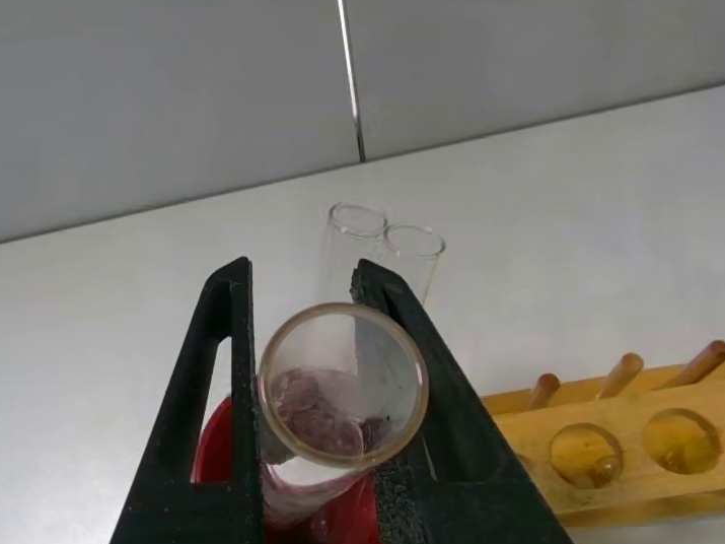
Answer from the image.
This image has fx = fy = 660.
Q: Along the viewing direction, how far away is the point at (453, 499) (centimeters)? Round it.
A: Approx. 8 cm
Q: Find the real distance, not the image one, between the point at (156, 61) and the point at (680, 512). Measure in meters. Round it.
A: Approx. 0.31 m
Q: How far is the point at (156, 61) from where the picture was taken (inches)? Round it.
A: Approx. 12 in
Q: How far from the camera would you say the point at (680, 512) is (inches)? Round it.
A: Approx. 12 in
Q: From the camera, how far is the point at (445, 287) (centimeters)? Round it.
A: Approx. 37 cm
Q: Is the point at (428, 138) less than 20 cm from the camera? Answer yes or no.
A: No
